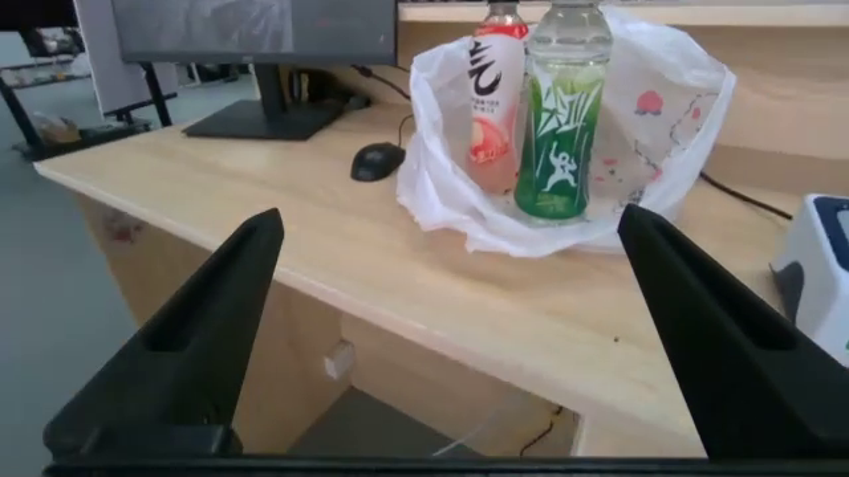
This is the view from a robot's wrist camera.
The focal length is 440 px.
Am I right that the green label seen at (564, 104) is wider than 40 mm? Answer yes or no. Yes.
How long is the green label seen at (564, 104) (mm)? 130 mm.
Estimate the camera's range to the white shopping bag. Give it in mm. 442 mm.
